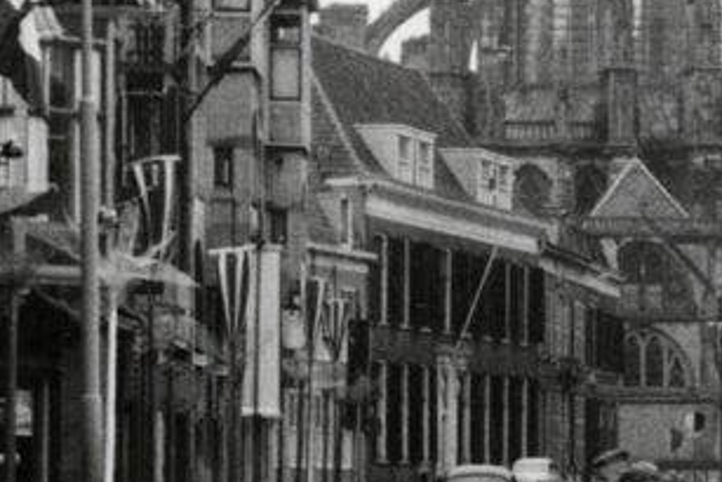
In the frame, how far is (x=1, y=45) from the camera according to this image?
3934cm

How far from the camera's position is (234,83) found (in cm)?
7531

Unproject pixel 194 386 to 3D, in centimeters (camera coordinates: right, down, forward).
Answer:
(-196, 171, 4238)

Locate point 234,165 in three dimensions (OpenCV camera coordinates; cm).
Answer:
(-264, -157, 7490)

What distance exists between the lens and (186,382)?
1649 inches

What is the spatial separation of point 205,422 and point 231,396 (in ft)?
58.0

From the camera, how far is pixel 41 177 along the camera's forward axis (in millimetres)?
49273

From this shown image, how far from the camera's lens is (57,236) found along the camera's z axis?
4755 centimetres

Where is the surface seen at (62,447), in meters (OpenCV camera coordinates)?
(-4.24, 2.94, 51.31)

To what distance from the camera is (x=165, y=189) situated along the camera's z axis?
161ft

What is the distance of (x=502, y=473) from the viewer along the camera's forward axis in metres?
53.4

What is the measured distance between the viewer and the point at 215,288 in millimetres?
71199

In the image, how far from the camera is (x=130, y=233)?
44830 millimetres
